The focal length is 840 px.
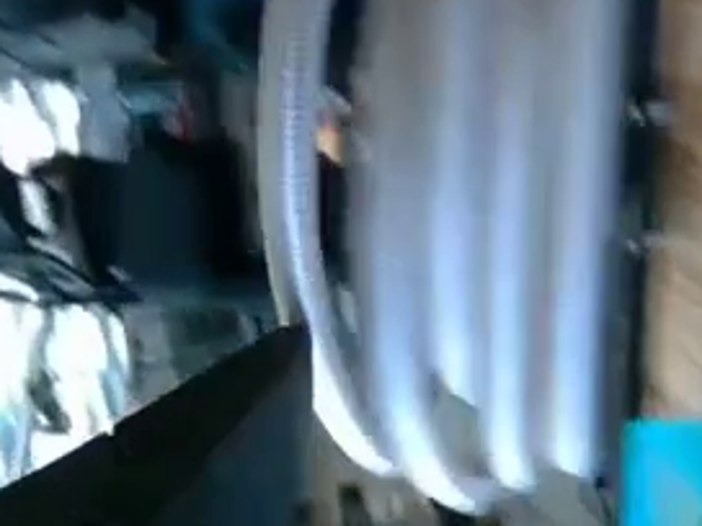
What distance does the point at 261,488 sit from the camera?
0.085 meters

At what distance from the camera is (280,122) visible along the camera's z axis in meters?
0.198

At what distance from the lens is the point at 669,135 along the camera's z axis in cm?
59.9

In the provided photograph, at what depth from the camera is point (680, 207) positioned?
1.994ft

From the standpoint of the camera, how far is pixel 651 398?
716 millimetres

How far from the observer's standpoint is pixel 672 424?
598mm

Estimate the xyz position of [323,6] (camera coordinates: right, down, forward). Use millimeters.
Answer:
(-5, -56, 181)

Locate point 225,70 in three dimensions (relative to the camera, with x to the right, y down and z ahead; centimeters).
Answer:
(-2.9, -4.6, 20.2)

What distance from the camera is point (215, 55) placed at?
0.198 meters

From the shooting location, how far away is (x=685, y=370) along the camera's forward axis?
2.128 feet

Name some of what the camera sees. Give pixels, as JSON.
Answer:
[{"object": "coil", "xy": [455, 143]}]
